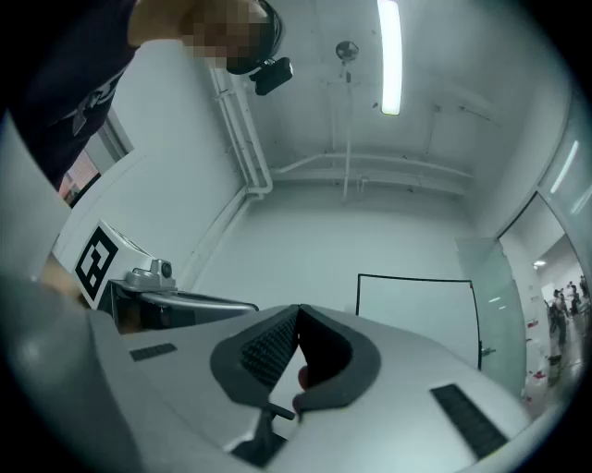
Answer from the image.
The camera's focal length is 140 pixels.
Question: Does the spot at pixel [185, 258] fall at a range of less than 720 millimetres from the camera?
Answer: no

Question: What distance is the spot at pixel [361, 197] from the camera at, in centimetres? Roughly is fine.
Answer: 209 centimetres

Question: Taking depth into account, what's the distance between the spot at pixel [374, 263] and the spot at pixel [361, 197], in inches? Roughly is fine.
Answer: 45 inches

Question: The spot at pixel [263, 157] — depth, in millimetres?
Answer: 1650 millimetres

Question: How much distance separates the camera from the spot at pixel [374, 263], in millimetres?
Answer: 1447 millimetres

